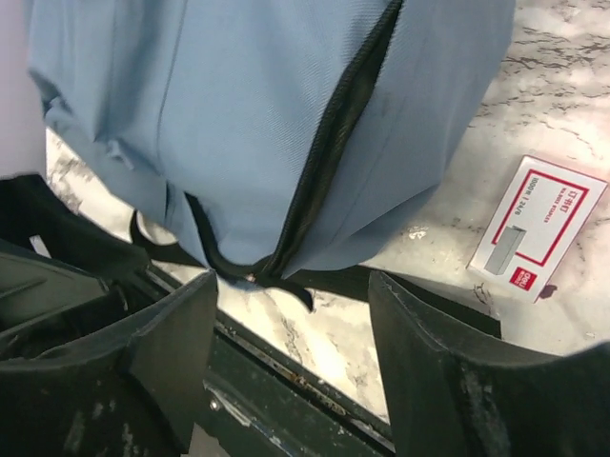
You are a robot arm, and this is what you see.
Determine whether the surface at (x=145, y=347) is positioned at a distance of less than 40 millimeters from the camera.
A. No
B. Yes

A. No

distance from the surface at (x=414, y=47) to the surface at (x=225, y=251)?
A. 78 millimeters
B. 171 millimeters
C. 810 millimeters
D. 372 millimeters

B. 171 millimeters

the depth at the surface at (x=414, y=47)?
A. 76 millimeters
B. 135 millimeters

B. 135 millimeters

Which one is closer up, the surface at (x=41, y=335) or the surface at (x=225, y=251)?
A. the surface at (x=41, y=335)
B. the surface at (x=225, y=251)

B. the surface at (x=225, y=251)

